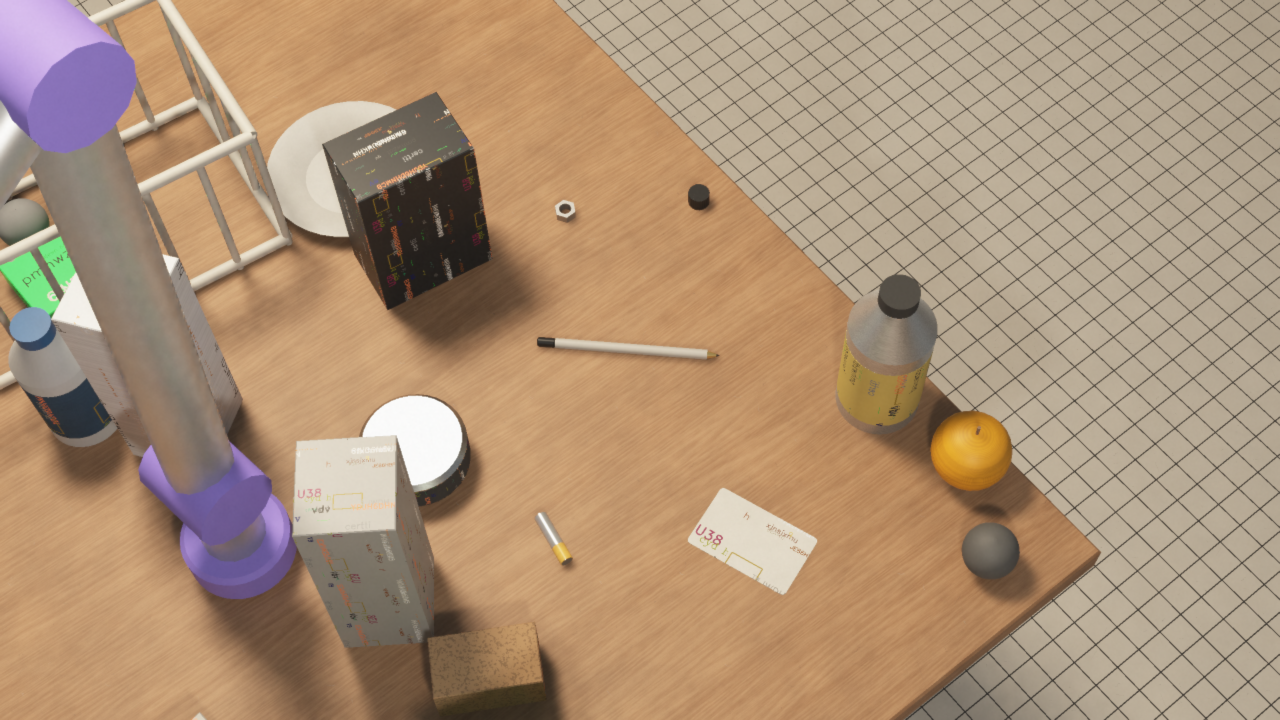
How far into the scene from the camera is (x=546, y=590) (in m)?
1.31

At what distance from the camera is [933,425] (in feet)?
4.51

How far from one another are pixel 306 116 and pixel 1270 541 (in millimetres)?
1251

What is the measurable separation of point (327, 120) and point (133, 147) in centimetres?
17.3

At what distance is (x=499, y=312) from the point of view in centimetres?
143.2

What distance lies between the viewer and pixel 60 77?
81.8 cm

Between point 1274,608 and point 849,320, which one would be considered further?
point 1274,608

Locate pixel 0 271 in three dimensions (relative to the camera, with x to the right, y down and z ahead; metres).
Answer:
(-0.532, -0.074, 1.438)

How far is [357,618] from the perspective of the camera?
124.0 centimetres

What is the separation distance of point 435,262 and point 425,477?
0.20 metres

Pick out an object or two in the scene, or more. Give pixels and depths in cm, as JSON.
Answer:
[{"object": "box", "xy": [410, 199], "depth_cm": 132.9}, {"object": "bottle", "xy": [886, 357], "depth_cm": 127.1}]

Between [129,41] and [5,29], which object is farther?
[129,41]

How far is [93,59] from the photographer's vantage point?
828 mm

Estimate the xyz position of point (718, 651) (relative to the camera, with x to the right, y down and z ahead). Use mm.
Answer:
(58, 217, 1284)

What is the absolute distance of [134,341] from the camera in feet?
3.36

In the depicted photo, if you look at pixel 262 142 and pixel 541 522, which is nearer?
pixel 541 522

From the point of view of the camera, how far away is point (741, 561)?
1319 mm

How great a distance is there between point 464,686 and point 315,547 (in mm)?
174
